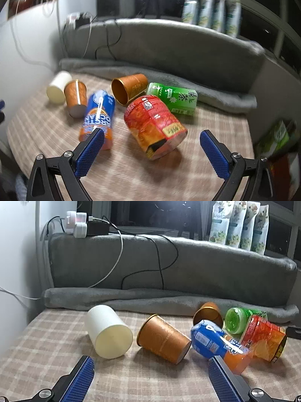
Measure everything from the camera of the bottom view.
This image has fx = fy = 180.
Euclidean the grey padded ledge located at (183, 270)–the orange paper cup located at (163, 342): 25.1 centimeters
